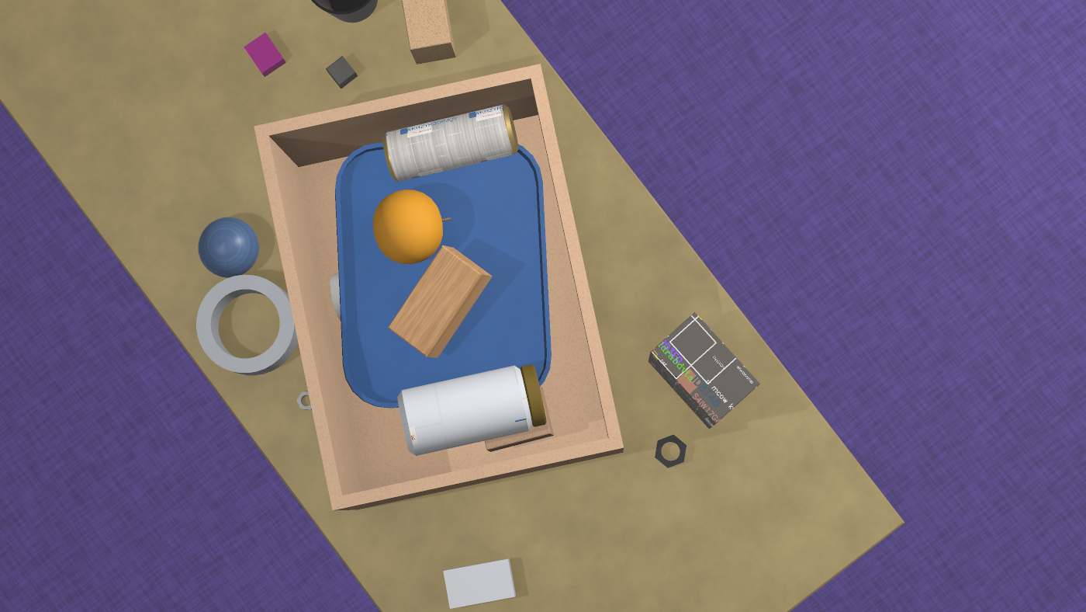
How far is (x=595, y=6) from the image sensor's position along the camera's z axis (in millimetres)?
3237

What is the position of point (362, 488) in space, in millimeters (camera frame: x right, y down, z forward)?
(-197, 200, 2453)

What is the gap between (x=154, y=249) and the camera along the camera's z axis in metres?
2.507

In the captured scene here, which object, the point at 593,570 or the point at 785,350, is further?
the point at 785,350

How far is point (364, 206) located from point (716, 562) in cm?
54.8

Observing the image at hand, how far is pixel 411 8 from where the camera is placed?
7.997ft

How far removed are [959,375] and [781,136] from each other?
1.389ft

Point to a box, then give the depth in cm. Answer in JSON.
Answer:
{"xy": [702, 370], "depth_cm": 231.5}

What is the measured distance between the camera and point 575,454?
7.390 feet

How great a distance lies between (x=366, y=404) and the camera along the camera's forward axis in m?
2.482

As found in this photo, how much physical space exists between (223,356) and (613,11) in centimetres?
102.8

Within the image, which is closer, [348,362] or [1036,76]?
[348,362]

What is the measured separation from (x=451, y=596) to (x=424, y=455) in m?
0.159

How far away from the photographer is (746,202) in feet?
10.516

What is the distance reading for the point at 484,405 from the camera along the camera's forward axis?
228.0cm

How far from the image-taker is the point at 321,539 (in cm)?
318.3

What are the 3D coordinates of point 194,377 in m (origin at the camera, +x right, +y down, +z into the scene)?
(-0.499, 0.103, 3.209)

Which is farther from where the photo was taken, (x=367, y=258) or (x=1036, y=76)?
(x=1036, y=76)
